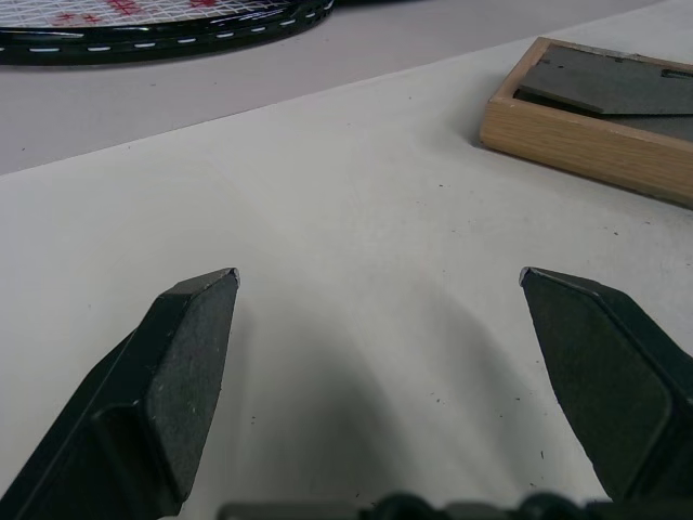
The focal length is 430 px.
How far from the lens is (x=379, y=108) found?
231 millimetres

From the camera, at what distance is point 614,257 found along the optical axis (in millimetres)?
160

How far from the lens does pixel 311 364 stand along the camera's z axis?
0.122 m

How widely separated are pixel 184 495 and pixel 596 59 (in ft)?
0.927

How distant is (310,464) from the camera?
103mm

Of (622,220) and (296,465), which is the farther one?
(622,220)

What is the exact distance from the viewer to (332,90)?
0.244m

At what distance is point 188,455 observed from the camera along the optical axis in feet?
0.235

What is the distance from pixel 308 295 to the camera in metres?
0.139

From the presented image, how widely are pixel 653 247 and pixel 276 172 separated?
0.510 feet

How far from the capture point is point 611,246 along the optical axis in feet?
0.541

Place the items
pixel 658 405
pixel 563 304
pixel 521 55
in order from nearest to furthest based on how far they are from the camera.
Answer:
pixel 658 405, pixel 563 304, pixel 521 55

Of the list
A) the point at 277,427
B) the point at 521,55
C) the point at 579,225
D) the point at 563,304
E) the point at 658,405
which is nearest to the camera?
the point at 658,405

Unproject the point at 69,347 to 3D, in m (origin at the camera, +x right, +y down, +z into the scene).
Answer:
(-0.078, 0.024, 0.119)

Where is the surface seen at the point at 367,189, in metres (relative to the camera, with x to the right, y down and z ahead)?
(0.009, -0.031, 0.181)

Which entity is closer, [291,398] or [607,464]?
[607,464]

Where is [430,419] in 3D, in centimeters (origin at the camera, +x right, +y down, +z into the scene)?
(2.2, 4.2, 11.3)

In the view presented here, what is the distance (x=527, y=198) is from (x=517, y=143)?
34mm

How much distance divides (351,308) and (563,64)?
0.623 feet

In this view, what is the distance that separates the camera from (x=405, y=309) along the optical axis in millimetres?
137

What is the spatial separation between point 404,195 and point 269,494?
0.123 m

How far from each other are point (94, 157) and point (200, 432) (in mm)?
159

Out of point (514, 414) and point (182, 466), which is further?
point (514, 414)
